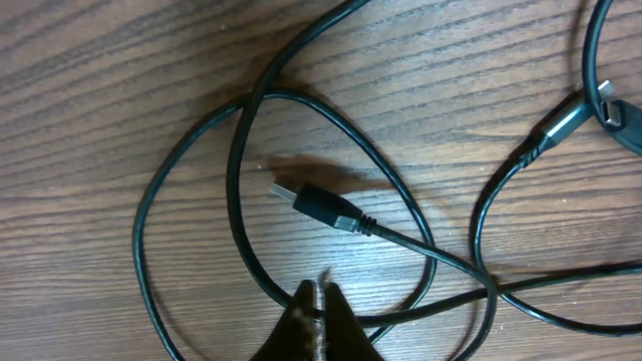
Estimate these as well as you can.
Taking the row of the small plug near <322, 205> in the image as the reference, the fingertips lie below it.
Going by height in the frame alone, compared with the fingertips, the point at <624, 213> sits higher.
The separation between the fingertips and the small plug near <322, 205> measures 0.048 metres.
